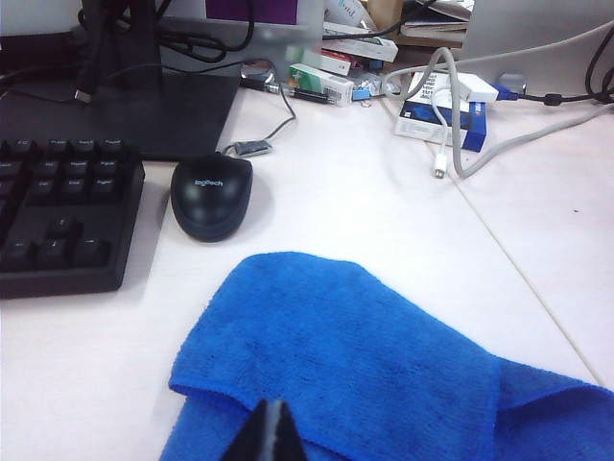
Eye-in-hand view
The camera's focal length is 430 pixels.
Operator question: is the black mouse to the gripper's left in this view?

Yep

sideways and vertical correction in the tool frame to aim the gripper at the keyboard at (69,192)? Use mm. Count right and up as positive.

[-159, -41]

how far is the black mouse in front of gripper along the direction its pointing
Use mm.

235

